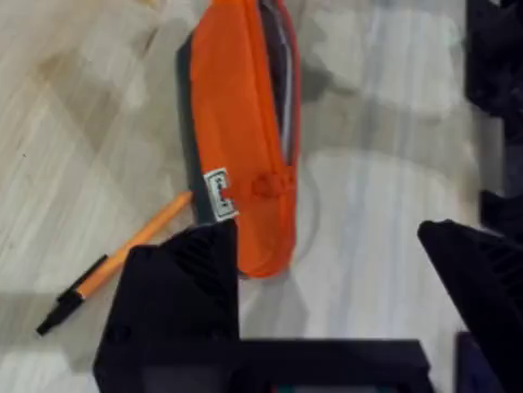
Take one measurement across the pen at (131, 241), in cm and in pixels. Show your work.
True span ~ 14.2 cm
Opposite edges: (36, 331), (186, 191)
Apparent span = sqrt((186 - 36)**2 + (331 - 191)**2) = 205 px
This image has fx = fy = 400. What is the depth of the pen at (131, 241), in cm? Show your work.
Depth = focal length * true span / apparent span = 400 * 14.2 / 205 = 27.7 cm
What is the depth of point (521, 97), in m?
0.499
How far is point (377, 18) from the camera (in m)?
0.493
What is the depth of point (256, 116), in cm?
25.9
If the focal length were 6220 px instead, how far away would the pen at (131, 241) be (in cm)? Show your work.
Depth = focal length * true span / apparent span = 6220 * 14.2 / 205 = 430.8 cm
